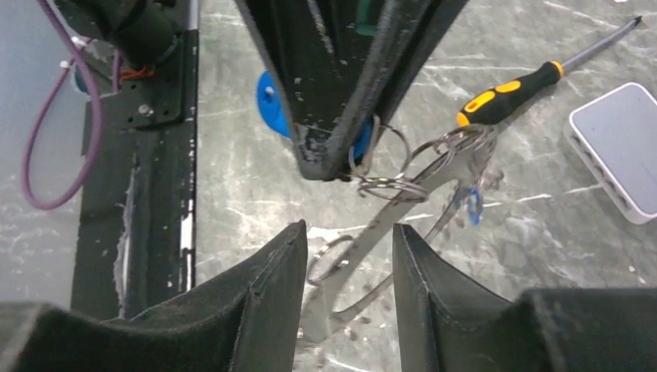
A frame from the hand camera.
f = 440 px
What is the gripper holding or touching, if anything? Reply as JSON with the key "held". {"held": "metal rings"}
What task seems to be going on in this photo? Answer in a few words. Handling a bunch of metal rings
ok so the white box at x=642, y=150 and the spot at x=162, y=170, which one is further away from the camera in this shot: spot at x=162, y=170
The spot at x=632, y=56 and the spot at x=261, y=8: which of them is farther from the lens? spot at x=632, y=56
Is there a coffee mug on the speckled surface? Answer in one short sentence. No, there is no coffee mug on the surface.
